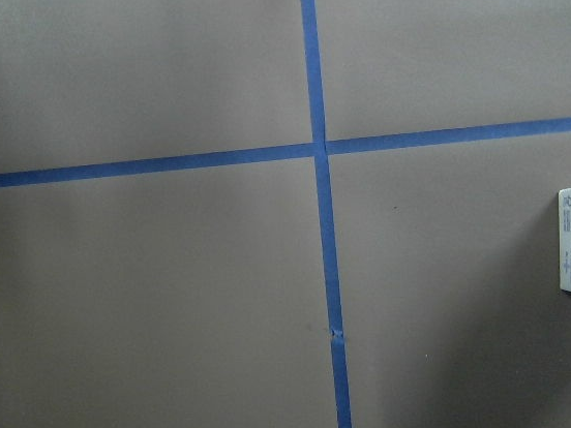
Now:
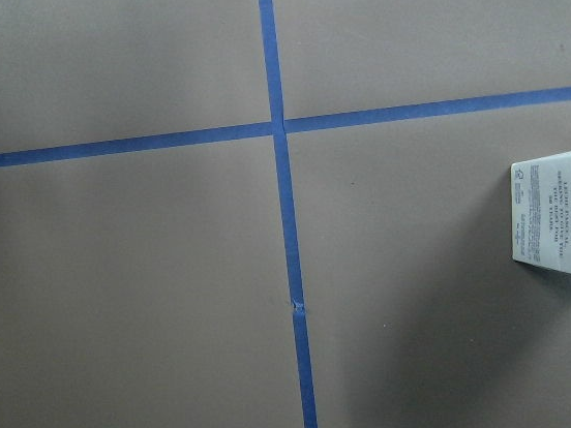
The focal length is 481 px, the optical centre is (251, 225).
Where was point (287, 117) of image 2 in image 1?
[328, 138]
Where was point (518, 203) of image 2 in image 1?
[567, 230]
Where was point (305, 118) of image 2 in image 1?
[348, 140]
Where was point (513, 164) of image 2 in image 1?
[561, 191]
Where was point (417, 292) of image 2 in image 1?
[461, 321]
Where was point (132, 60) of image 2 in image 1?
[172, 78]
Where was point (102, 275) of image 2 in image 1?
[135, 297]
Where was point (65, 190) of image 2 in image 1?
[99, 209]
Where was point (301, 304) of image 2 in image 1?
[340, 331]
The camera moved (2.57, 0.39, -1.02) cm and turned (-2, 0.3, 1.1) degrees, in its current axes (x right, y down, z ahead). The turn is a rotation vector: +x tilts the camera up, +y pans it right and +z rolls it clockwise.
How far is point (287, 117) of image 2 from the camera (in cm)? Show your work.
Match in image 1: (328, 138)
Lens distortion: small
With the camera's turn undone = (328, 138) rotated by (2, -0.3, -1.1) degrees = (324, 119)
Parallax in x = 324 − 287 = 37 px
Pixels from centre = 324 − 251 = 73 px
Depth = (focal length × move right − pixels from centre × move ahead) ÷ parallax = (481 × 2.57 − 73 × (-1.02)) ÷ 37 = (1236.17 − (-74.46)) ÷ 37 = 1310.63 ÷ 37 = 35.4 cm
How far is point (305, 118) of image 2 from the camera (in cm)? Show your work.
Match in image 1: (348, 140)
Lens distortion: small
With the camera's turn undone = (348, 140) rotated by (2, -0.3, -1.1) degrees = (344, 121)
Parallax in x = 344 − 305 = 39 px
Pixels from centre = 344 − 251 = 93 px
Depth = (focal length × move right − pixels from centre × move ahead) ÷ parallax = (481 × 2.57 − 93 × (-1.02)) ÷ 39 = (1236.17 − (-94.86)) ÷ 39 = 1331.03 ÷ 39 = 34.1 cm
